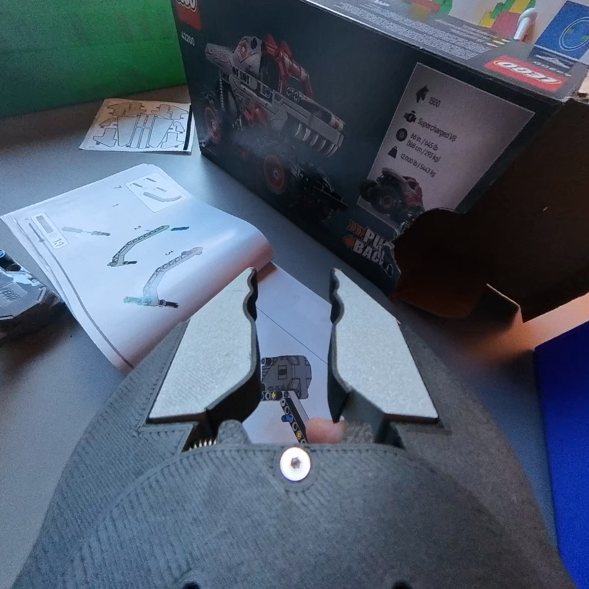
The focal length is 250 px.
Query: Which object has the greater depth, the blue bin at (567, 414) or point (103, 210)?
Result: Point (103, 210), it's more distant.
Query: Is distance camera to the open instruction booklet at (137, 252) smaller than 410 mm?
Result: yes
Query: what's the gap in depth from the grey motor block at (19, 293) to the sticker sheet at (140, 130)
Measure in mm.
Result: Close to 143 mm.
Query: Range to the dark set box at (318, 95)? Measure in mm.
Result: 151 mm from the camera.
